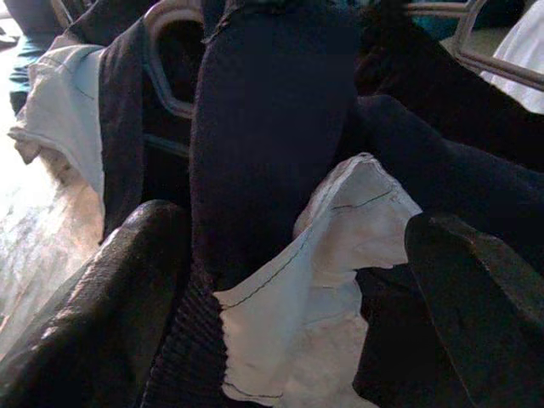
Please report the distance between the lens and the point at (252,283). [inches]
4.0
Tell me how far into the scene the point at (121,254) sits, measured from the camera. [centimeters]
6.8
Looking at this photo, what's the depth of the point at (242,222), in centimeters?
10.5
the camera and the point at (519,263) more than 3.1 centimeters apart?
yes
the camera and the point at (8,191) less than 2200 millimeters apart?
yes
